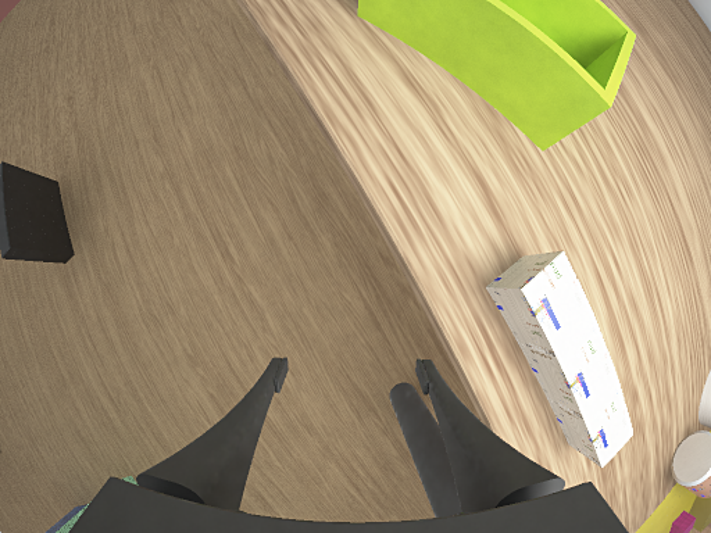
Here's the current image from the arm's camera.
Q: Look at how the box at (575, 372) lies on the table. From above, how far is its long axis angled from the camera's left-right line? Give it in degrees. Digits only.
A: 55
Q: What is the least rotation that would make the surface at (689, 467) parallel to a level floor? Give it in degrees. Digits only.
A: 90
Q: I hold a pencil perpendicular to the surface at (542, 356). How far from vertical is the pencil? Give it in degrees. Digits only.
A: 90
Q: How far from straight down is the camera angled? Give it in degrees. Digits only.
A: 3
